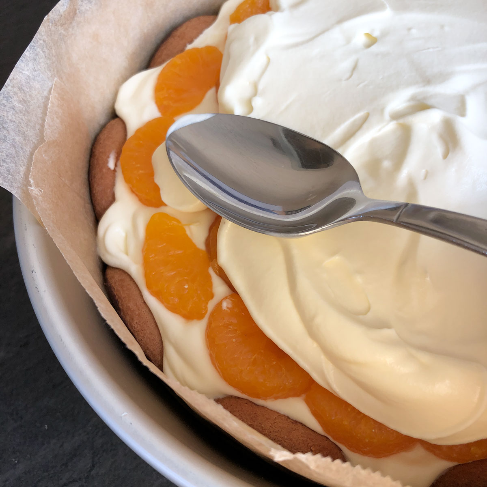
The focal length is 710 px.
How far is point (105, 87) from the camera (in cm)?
25.9
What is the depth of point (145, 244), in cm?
22.6
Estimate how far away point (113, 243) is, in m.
0.23
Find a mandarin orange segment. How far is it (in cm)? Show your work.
Location: (354, 426)
Edge pixels: (304, 397), (404, 450)
Size in pixels = √((404 - 304)² + (450 - 397)²) = 113 px
Real size ≈ 3.3 cm
Distance = focal length · real size / size in pixels = 710 · 3.3 / 113 = 20.7 cm
